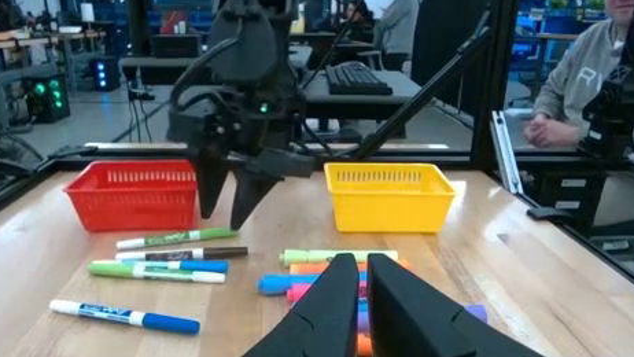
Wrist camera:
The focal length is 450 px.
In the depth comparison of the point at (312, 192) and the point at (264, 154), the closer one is the point at (264, 154).
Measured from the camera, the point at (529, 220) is 586 millimetres away.
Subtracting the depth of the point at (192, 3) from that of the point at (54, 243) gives -690 millimetres.
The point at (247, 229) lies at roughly 537 millimetres from the camera.
